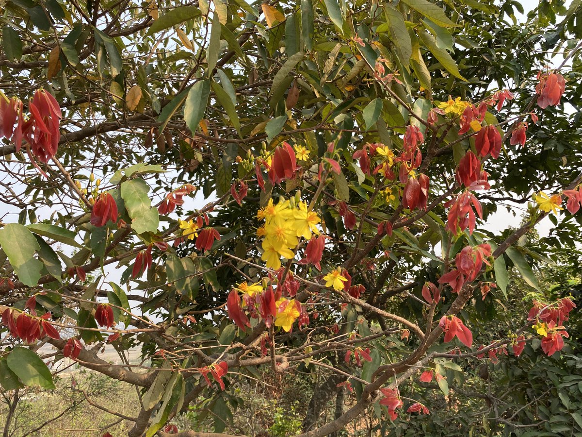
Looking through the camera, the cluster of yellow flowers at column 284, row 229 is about 83.6 cm away.
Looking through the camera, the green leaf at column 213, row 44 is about 105.9 cm away.
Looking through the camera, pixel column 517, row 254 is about 133.9 cm away.
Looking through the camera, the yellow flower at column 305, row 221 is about 83.5 cm away.
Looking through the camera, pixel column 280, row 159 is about 111.8 cm away.
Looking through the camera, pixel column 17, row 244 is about 100.3 cm away.
